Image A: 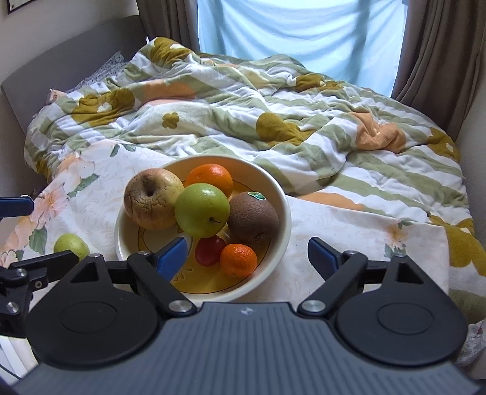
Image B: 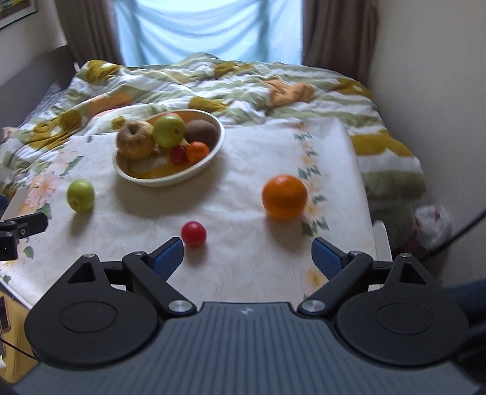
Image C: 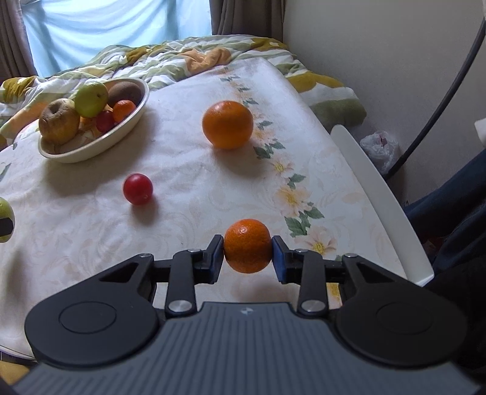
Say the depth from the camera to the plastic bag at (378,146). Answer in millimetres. about 645 mm
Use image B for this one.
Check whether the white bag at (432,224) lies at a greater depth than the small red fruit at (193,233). yes
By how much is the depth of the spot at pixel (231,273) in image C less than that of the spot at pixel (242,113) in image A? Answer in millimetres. 505 mm
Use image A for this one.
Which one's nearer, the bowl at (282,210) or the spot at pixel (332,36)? the bowl at (282,210)
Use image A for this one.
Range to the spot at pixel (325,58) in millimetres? about 1112 mm
